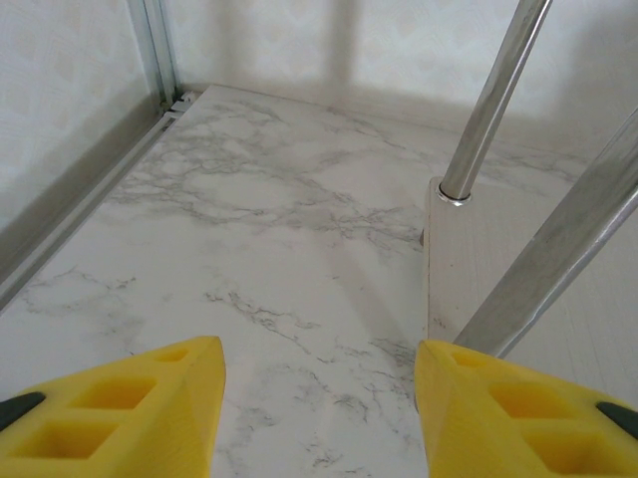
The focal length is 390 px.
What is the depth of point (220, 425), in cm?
26.0
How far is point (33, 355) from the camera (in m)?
0.28
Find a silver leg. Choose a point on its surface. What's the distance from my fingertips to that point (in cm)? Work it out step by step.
Where the fingertips would meet: pixel (321, 358), depth ≈ 9.5 cm
Silver leg: pixel (601, 199), depth ≈ 13.1 cm
Ahead = object depth − fingertip depth = 13.1 − 9.5 = 3.6 cm
Right of the fingertips ≈ 9.6 cm
Down from the fingertips ≈ -4.2 cm
Total distance = √(ahead² + right² + down²) = √(3.6² + 9.6² + (-4.2)²) = 11.1 cm
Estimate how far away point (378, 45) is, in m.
0.46
